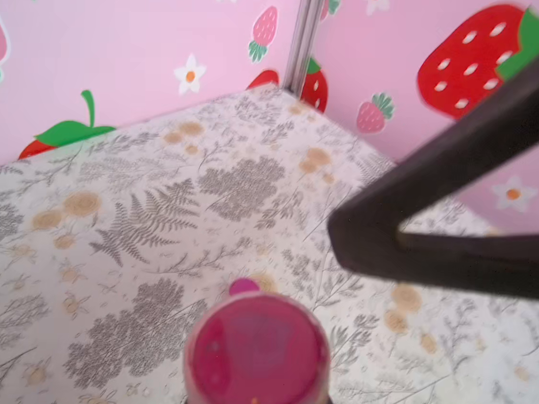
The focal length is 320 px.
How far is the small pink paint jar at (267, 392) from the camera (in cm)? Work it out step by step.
True size ≈ 2.8 cm
Edges: (187, 392), (327, 392)
Size in pixels = 327 − 187 = 140 px
Distance from the camera = focal length × true size / size in pixels = 320 × 2.8 / 140 = 6.4 cm
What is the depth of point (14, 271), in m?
0.314
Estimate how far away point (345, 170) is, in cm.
52.8
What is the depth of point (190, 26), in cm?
48.8
